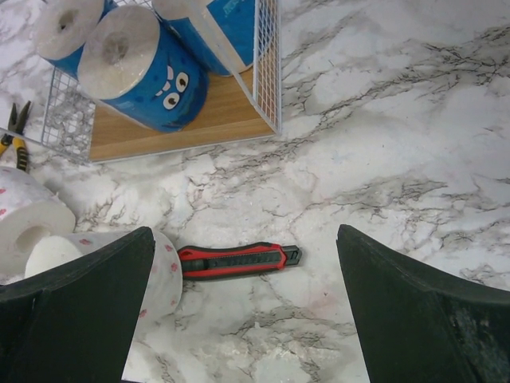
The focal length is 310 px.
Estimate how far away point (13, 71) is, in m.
0.61
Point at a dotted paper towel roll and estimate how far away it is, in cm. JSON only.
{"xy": [34, 215], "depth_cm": 39.8}
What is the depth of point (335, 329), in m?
0.30
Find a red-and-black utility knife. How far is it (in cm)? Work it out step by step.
Pixel: (202, 263)
Endpoints: (239, 247), (241, 276)
Size in the image = √((241 − 239)² + (276 − 247)²) = 29 px
True size ≈ 3.1 cm
Distance = focal length × true size / size in the image = 310 × 3.1 / 29 = 33.1 cm
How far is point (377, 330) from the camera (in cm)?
10.0
